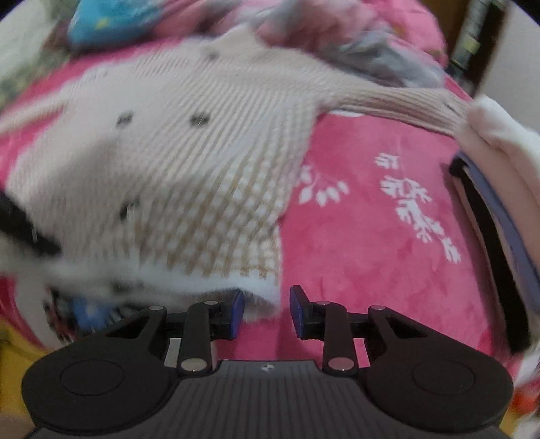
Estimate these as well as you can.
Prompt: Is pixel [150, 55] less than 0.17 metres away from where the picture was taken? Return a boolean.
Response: false

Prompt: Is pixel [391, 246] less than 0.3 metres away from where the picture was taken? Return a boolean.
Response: true

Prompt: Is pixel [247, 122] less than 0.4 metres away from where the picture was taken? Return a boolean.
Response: true

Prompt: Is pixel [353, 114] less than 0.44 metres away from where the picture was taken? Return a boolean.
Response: true

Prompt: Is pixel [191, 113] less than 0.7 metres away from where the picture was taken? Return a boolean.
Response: true

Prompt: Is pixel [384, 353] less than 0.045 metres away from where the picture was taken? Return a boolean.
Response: false

